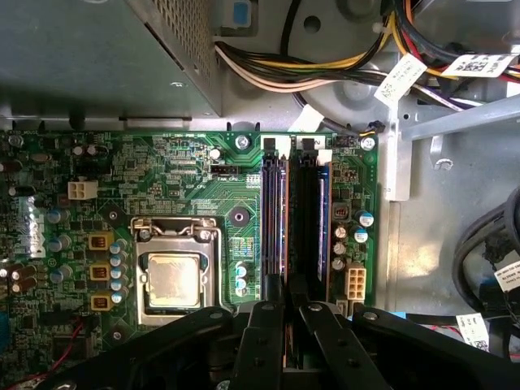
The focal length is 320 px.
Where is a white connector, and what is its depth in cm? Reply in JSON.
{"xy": [355, 284], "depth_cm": 18.2}
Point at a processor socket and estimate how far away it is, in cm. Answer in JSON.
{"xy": [172, 279], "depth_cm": 18.9}
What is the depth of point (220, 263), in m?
0.19
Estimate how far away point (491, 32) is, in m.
0.16
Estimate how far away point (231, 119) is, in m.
0.19
